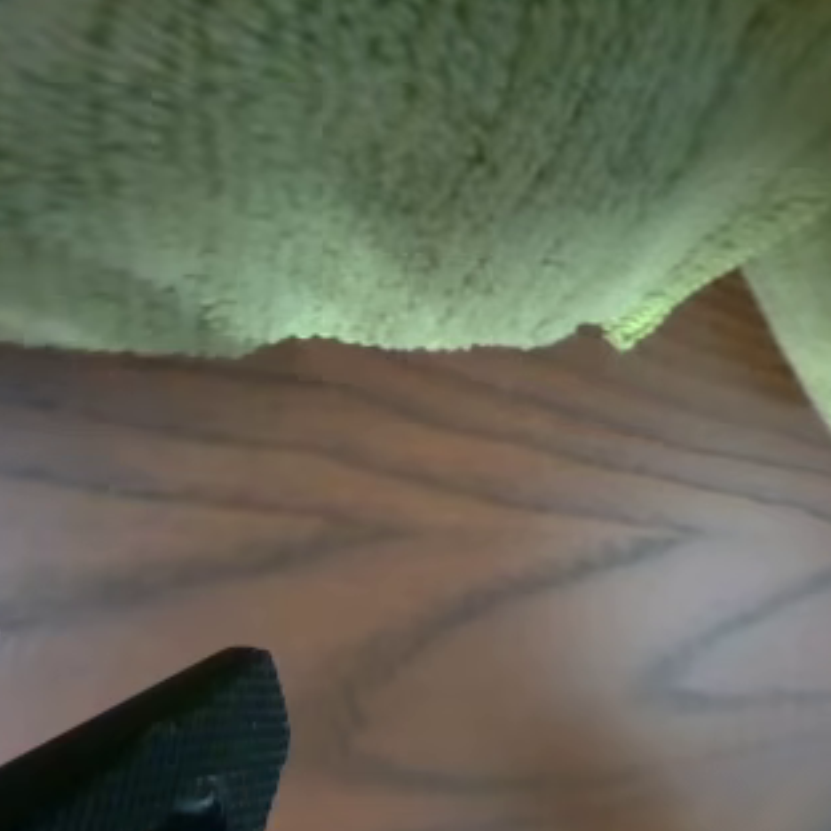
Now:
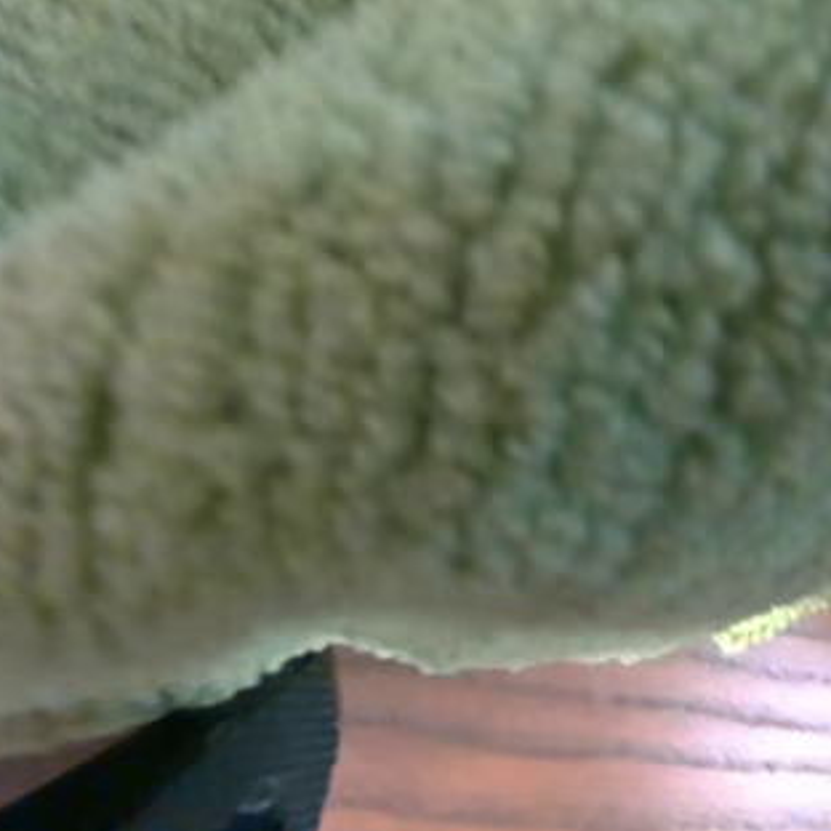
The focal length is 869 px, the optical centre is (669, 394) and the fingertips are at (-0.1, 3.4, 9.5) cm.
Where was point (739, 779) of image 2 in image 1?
[614, 477]
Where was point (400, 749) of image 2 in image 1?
[353, 411]
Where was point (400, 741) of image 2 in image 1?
[354, 404]
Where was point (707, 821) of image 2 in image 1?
[589, 509]
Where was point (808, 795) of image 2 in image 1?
[670, 499]
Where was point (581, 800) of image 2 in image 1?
[492, 474]
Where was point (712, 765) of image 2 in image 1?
[593, 462]
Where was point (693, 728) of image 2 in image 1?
[582, 429]
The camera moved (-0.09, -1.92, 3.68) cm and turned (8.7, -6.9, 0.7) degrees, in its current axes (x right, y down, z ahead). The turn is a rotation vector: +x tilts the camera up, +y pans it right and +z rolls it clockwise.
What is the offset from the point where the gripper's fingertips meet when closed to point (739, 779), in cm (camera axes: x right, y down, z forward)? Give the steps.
Same point in image 1: (614, 477)
Lens distortion: small
Corrected for the turn = (614, 477) rotated by (-8.7, 6.9, -0.7) degrees = (721, 613)
Shift in y = 613 - 779 = -166 px
Pixels from centre = 613 - 394 = 219 px
Depth = (focal length · move down - pixels from centre · move ahead) / shift = (869 · (-1.92) - 219 · 3.68) / (-166) = (-1668.48 - 805.92) / (-166) = -2474.4 / (-166) = 14.9 cm
Right of the camera = (x - centre x) · depth / focal length = (739 - 669) · 14.9 / 869 = 1.2 cm
Down from the camera = (y - centre y) · depth / focal length = (779 - 394) · 14.9 / 869 = 6.6 cm
Offset = (right, down, depth) - fingertips = (1.2, 6.6, 14.9) - (-0.1, 3.4, 9.5) = (1.3, 3.2, 5.4) cm
Would the fingertips close on that exact spot? no
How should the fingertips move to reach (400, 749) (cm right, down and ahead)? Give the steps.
Same point in image 1: (353, 411)
Lens distortion: small
Corrected for the turn = (353, 411) rotated by (-8.7, 6.9, -0.7) degrees = (465, 545)
Shift in y = 545 - 749 = -204 px
Pixels from centre = 545 - 394 = 151 px
Depth = (focal length · move down - pixels from centre · move ahead) / shift = (869 · (-1.92) - 151 · 3.68) / (-204) = (-1668.48 - 555.68) / (-204) = -2224.16 / (-204) = 10.9 cm
Right of the camera = (x - centre x) · depth / focal length = (400 - 669) · 10.9 / 869 = -3.4 cm
Down from the camera = (y - centre y) · depth / focal length = (749 - 394) · 10.9 / 869 = 4.5 cm
Offset = (right, down, depth) - fingertips = (-3.4, 4.5, 10.9) - (-0.1, 3.4, 9.5) = (-3.3, 1.1, 1.4) cm
Would the fingertips close on that exact spot? maybe
